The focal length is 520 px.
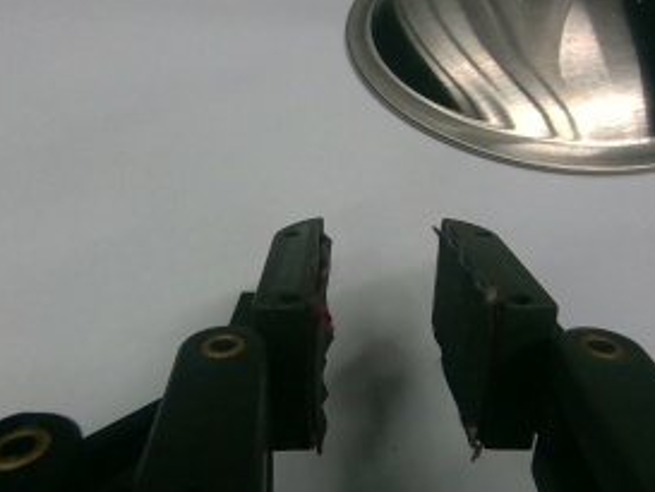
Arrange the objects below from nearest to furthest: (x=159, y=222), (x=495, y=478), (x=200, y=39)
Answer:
(x=495, y=478)
(x=159, y=222)
(x=200, y=39)

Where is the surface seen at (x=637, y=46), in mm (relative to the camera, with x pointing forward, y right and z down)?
(168, 101, -65)

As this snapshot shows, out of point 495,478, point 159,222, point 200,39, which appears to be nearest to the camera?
point 495,478

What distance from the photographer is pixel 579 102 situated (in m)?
0.159

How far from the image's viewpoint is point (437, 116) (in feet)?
0.531

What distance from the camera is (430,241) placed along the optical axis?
0.453ft

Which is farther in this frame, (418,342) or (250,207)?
(250,207)

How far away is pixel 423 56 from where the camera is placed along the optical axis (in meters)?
0.178

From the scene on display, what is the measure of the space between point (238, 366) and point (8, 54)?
0.203 m

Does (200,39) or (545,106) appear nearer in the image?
(545,106)

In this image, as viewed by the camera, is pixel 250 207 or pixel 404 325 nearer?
pixel 404 325

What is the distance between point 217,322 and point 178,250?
0.085ft

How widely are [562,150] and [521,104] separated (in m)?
0.020

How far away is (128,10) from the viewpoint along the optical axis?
0.217 m

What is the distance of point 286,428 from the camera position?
7.0 cm

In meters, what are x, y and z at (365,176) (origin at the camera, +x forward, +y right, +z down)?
(0.153, 0.011, -0.020)

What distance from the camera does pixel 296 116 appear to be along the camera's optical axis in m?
0.171

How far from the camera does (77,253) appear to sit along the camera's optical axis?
0.143 metres

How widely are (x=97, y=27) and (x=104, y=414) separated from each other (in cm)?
16.4

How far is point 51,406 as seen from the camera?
0.384 feet

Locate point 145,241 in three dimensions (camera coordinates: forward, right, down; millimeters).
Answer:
(144, -50, -1)

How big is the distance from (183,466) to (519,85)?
15.6 cm

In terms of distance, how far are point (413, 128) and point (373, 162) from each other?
0.019m
